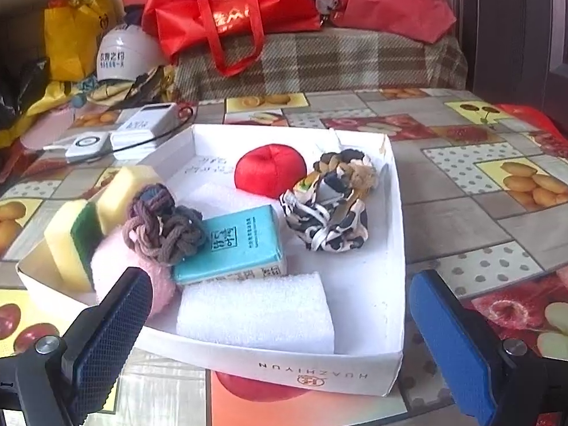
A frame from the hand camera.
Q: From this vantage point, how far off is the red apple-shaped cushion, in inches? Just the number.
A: 12
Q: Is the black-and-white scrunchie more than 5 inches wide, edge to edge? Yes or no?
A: no
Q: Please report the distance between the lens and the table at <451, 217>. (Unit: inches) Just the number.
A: 12
